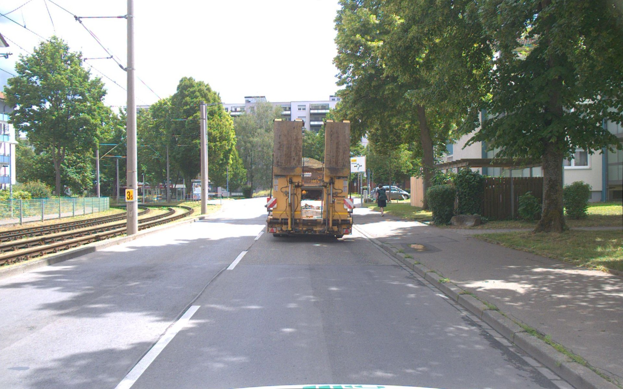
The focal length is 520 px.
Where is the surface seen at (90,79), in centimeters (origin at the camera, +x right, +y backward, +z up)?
(-2104, -4866, 991)

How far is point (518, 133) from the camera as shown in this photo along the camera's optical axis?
14047 mm

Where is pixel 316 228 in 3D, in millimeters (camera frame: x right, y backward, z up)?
(10, -15139, -1034)

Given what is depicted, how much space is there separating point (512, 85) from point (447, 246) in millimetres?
4798

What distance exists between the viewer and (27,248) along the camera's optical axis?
50.9 feet

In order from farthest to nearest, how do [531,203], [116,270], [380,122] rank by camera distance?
[380,122] > [531,203] > [116,270]

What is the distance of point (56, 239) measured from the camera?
57.1ft

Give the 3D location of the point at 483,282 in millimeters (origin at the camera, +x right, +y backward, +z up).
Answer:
(2658, -8315, -1376)

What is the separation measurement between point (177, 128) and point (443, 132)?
142 ft

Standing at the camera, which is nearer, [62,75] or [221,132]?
[62,75]

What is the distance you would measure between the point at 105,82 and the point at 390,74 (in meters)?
42.4

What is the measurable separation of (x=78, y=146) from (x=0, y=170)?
985 cm

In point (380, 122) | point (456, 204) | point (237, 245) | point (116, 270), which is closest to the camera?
point (116, 270)

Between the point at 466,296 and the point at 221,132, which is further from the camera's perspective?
the point at 221,132

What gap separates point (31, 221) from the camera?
25.9 metres

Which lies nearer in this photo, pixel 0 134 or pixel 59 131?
pixel 0 134

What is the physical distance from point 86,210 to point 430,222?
24.3 m

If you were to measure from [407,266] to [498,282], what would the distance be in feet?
9.49

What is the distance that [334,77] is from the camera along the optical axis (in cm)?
2656

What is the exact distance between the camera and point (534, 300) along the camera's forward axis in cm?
696

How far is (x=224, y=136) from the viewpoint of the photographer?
206 ft

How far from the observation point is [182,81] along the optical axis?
213 ft

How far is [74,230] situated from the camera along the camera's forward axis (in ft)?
74.4
